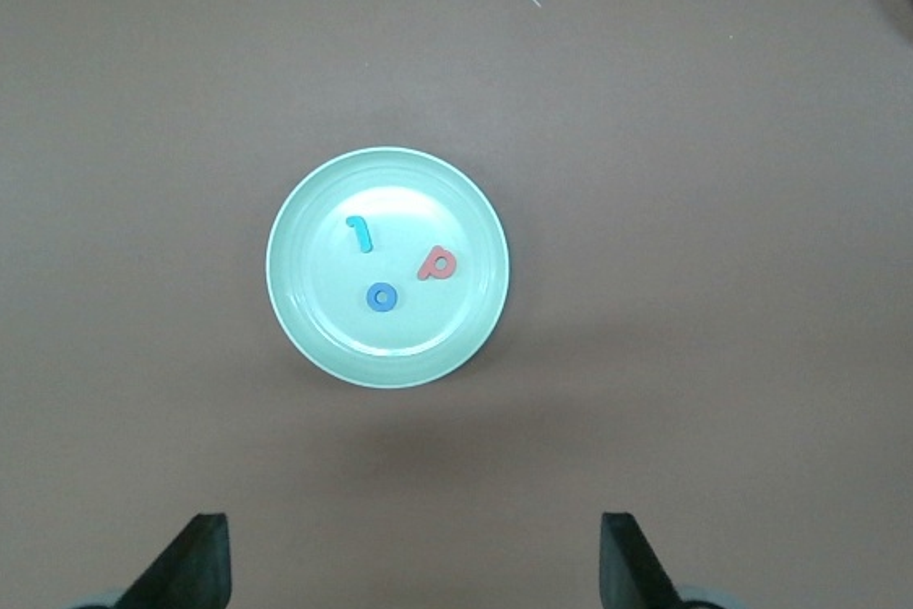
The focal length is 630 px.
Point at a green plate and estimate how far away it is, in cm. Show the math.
Position in the image: (389, 257)
Endpoints: (267, 267), (509, 267)
Apparent span = 509 − 267 = 242 px
Actual span ≈ 19.7 cm
Distance from the camera = focal length × actual span / apparent span = 630 × 19.7 / 242 = 51.3 cm
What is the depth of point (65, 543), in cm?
55.6
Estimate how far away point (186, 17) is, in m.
0.51
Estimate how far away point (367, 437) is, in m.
0.55
